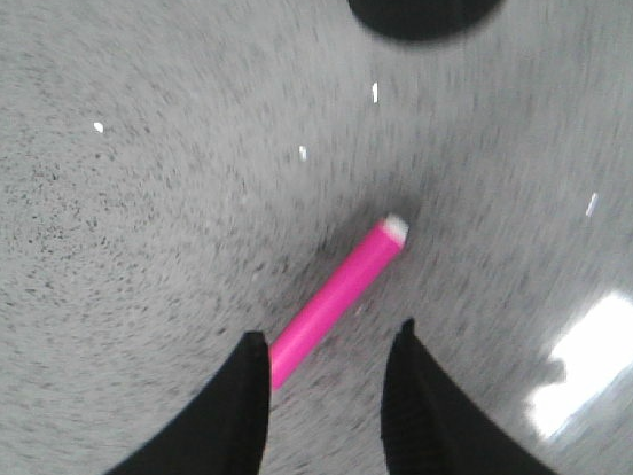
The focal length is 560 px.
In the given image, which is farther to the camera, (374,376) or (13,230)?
(13,230)

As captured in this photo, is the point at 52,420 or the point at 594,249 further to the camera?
the point at 52,420

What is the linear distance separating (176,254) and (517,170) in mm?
170

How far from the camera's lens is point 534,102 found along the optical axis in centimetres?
24.6

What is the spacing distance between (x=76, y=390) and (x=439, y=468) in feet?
0.88

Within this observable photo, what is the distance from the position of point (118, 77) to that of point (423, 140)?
0.569 feet

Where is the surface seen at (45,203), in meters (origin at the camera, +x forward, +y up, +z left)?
(0.316, 0.019, 0.150)

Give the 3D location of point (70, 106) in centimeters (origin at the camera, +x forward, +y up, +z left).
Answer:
(31.9, 7.4, 13.8)

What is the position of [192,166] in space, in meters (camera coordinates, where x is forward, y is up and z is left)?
(0.292, 0.037, 0.065)

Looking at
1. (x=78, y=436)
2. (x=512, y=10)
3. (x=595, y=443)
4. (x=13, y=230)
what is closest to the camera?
(x=595, y=443)

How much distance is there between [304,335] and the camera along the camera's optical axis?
0.25m

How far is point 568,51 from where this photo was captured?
0.24 m

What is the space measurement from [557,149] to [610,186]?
26 millimetres

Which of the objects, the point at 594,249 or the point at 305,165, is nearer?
the point at 594,249

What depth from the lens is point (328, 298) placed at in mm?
250

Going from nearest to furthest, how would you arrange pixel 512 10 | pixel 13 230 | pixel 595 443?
pixel 595 443 < pixel 512 10 < pixel 13 230

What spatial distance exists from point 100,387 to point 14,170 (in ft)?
0.44

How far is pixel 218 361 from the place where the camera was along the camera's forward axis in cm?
27.6

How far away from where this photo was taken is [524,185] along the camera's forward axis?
0.799 ft

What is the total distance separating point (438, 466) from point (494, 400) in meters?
0.18

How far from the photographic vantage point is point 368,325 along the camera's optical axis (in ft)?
0.84

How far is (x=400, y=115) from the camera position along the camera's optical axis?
0.26m

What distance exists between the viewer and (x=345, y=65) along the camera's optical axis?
0.27m
